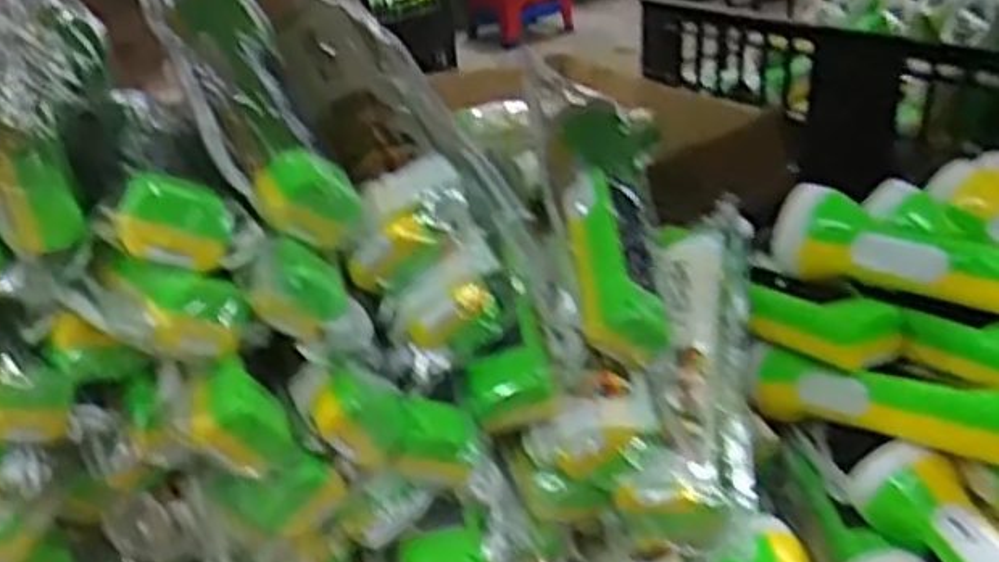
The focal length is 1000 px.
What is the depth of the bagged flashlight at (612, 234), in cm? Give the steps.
Edge pixels: (602, 101), (625, 366)
True size ≈ 14.4 cm
Size in the image = √((625 − 602)² + (366 − 101)²) = 266 px
Distance from the camera = focal length × true size ÷ size in the image = 1000 × 14.4 ÷ 266 = 54.1 cm
